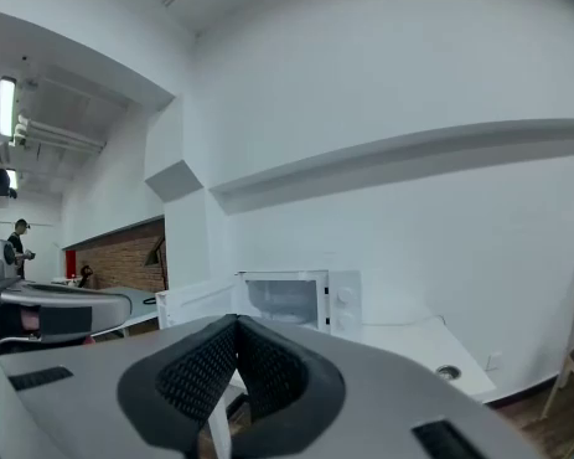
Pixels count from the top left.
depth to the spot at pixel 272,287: 30.6 in
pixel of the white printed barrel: not found
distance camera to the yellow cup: can't see any yellow cup
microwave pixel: 300,298
